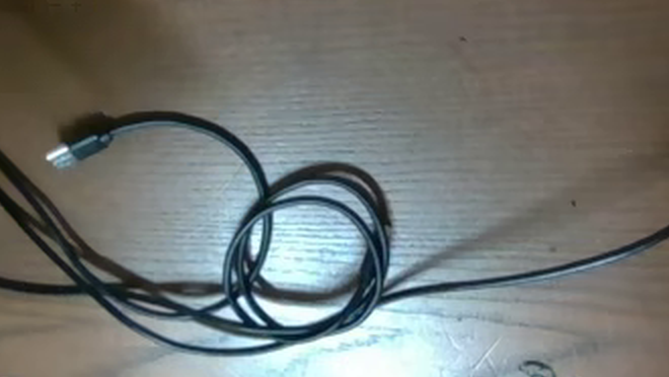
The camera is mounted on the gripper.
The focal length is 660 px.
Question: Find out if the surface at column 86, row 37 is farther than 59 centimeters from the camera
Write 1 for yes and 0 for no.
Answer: 0

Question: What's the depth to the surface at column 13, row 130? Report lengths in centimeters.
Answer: 34 centimeters

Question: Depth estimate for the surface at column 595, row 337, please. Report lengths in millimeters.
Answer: 352 millimeters

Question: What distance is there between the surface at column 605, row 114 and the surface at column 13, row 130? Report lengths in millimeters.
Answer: 301 millimeters

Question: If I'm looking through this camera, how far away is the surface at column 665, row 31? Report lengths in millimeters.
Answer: 305 millimeters

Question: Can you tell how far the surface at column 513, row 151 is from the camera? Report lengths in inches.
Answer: 13 inches

